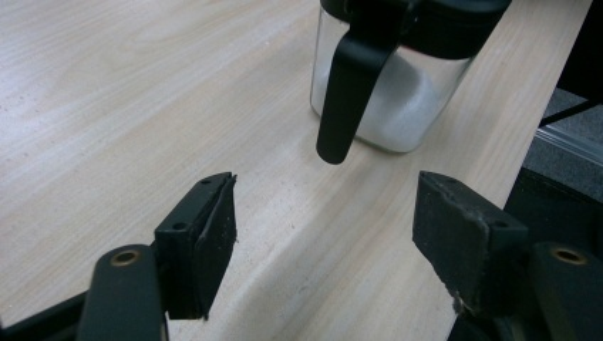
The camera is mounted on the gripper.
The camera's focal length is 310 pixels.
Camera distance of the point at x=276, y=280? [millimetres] Approximately 136 millimetres.
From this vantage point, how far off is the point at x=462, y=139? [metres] Approximately 0.190 metres.
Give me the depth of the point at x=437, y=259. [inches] Roughly 3.4 inches.
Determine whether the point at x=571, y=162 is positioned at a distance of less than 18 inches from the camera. no
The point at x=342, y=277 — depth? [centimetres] The point at x=342, y=277 sits about 13.9 centimetres away.
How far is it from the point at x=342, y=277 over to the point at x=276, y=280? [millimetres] Approximately 29 millimetres.
